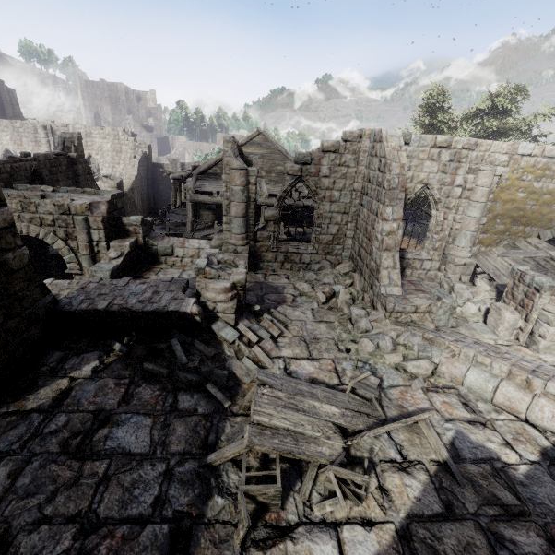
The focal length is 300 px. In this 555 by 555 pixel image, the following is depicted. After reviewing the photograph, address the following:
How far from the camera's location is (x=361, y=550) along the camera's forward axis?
4.17 metres

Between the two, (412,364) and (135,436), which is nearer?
(135,436)

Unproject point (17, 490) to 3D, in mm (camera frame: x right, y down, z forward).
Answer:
(-3994, 3269, 4519)

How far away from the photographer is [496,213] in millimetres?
13009

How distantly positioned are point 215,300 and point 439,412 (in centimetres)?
586

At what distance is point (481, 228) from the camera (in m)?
13.0

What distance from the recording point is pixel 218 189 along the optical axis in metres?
18.1

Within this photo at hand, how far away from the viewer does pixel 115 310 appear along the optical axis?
7474mm

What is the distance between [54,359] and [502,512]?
31.4 feet

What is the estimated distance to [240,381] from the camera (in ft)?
22.7

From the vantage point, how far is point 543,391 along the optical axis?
6348 mm

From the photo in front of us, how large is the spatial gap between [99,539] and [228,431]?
7.62 feet

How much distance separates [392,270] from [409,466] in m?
5.94

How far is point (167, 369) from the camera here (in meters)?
6.84

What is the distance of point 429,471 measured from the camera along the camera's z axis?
17.5 feet

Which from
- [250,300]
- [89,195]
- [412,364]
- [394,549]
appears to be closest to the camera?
[394,549]

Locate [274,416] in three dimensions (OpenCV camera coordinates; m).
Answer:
(-0.06, 2.40, 5.13)

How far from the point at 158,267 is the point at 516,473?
499 inches

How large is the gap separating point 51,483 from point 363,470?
16.8ft

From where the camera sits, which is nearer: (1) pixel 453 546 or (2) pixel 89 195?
(1) pixel 453 546

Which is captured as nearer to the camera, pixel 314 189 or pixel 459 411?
pixel 459 411

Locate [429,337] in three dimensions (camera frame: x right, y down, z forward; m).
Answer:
(4.17, 1.65, 8.17)

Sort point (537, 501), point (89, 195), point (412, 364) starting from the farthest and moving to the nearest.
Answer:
point (89, 195)
point (412, 364)
point (537, 501)
